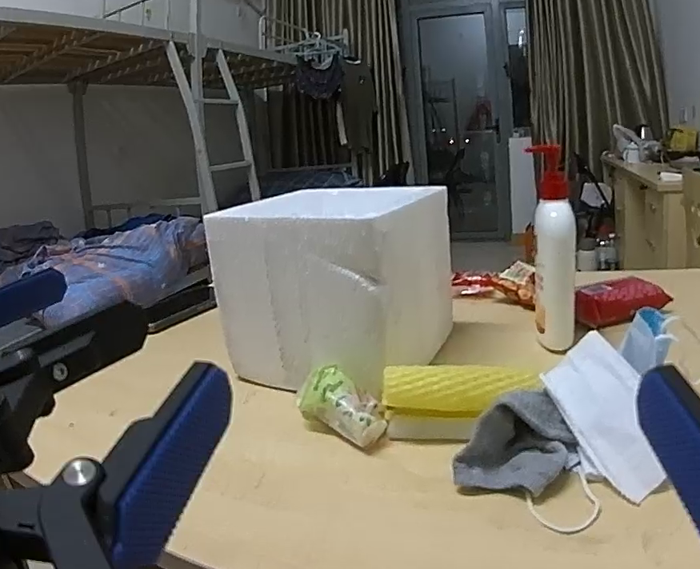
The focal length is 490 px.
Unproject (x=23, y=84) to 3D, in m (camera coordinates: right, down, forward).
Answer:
(-1.756, -0.939, 1.982)

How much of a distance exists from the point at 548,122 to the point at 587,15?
35.37 inches

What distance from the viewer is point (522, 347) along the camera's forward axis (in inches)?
17.98

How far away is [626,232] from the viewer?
2.263 metres

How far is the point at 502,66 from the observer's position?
3.425 metres

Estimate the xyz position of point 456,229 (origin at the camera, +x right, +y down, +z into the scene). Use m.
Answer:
(0.870, -0.449, 3.943)

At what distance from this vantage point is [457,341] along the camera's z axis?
495 mm

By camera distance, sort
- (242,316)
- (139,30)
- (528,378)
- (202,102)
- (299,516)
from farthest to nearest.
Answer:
(202,102) → (139,30) → (242,316) → (528,378) → (299,516)

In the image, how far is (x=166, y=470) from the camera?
0.278 feet

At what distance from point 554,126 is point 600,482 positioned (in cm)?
350.6

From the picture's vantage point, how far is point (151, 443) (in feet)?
0.278

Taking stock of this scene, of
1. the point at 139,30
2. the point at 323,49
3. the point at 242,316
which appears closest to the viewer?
the point at 242,316

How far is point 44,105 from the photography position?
2.136m

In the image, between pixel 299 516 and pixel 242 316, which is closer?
pixel 299 516

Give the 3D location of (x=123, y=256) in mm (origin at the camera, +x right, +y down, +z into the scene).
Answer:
(-781, -75, 1557)

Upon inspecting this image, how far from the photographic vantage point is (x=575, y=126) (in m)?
3.168

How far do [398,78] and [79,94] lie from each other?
2383 millimetres

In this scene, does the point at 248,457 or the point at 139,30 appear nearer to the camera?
the point at 248,457

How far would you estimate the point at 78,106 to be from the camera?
2336 millimetres

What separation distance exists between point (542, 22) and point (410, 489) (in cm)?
369.7

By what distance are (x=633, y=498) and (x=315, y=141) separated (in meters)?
4.034

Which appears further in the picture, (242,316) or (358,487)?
(242,316)

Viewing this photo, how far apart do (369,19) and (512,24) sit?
115.2cm
